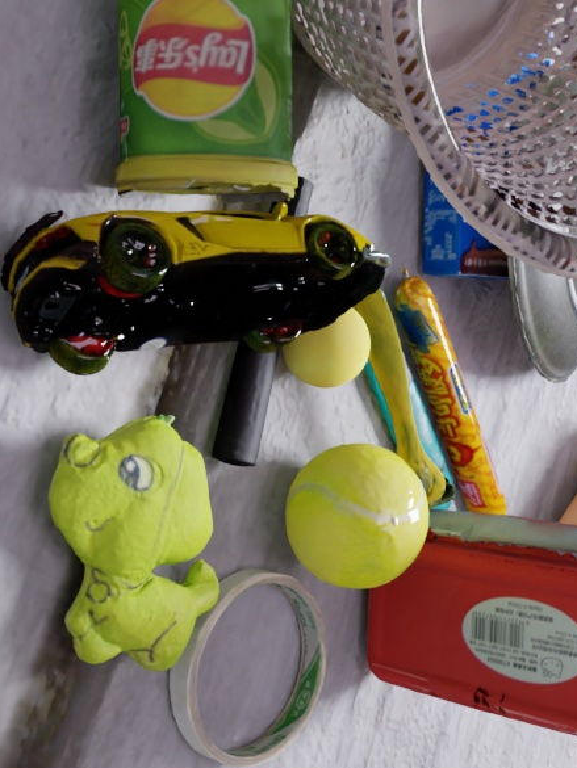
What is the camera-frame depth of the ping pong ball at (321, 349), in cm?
54.6
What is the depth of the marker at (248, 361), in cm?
53.1
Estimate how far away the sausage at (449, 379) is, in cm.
63.3
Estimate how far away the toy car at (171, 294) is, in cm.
46.7
